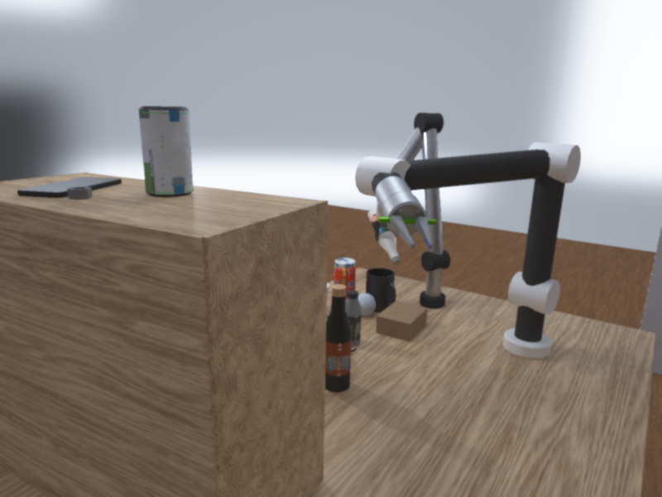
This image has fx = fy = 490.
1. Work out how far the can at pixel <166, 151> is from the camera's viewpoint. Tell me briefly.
66.1 cm, roughly.
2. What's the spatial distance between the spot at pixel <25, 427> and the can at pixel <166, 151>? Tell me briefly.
~47.8 cm
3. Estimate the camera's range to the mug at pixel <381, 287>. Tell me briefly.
The camera is 145.0 cm from the mug at pixel <381, 287>.
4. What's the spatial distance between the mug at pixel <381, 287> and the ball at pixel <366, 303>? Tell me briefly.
Roughly 7.1 cm in a straight line.
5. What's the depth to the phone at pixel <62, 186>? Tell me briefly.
About 70.2 cm.
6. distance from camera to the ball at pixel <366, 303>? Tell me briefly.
Close to 141.4 cm.
